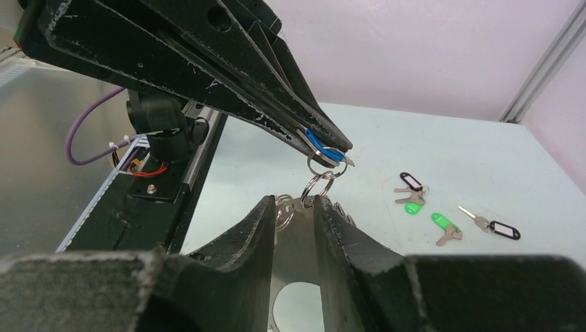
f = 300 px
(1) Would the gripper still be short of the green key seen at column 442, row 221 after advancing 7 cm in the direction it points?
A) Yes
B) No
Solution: A
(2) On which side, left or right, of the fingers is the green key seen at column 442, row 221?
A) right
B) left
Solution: A
